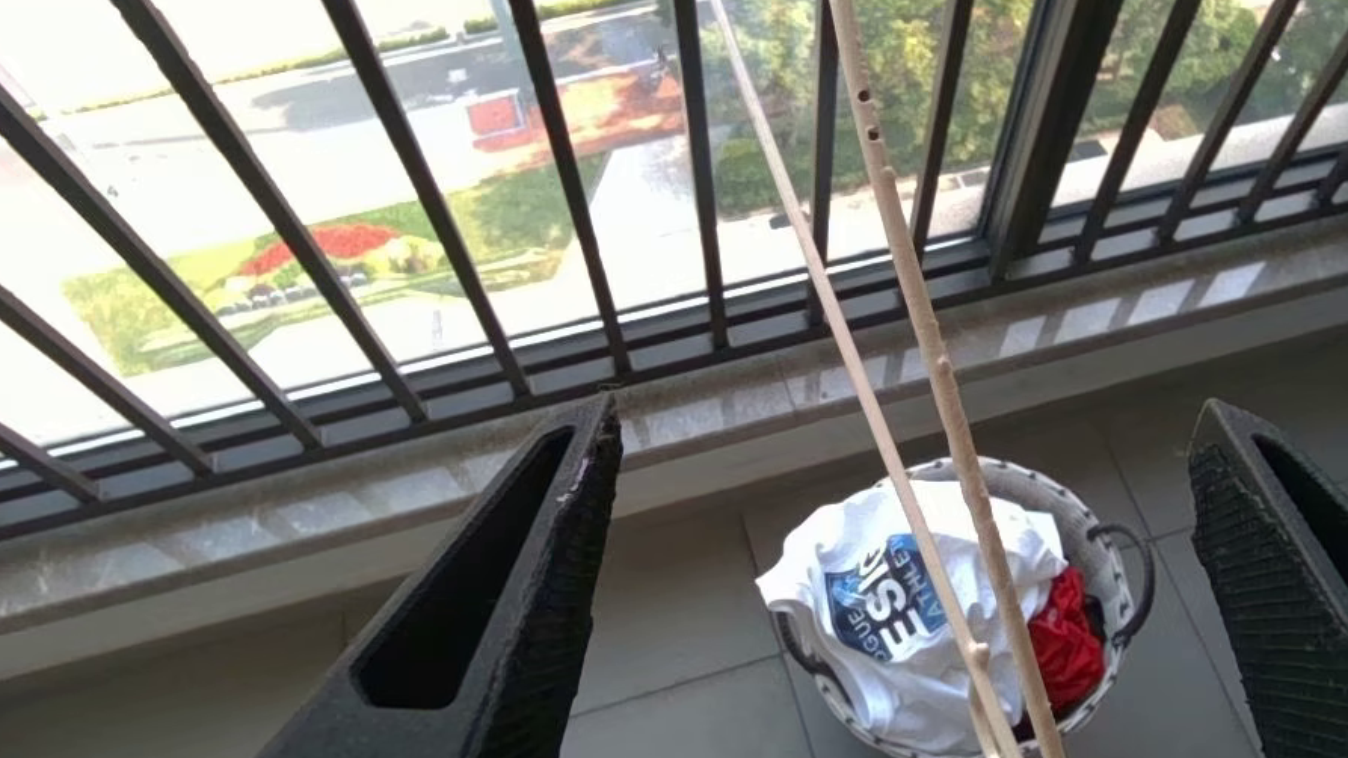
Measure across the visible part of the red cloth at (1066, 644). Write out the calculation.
True size ≈ 12.5 cm
Edges: (1050, 586), (1081, 698)
Size in the image = sqrt((1081 - 1050)^2 + (698 - 586)^2) = 116 px
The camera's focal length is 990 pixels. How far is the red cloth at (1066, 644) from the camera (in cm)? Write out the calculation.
Depth = focal length * true size / size in the image = 990 * 12.5 / 116 = 106.7 cm
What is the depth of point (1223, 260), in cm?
140.7
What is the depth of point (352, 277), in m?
0.99
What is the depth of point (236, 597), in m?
1.28
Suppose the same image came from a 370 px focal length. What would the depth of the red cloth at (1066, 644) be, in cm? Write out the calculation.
Depth = focal length * true size / size in the image = 370 * 12.5 / 116 = 39.9 cm
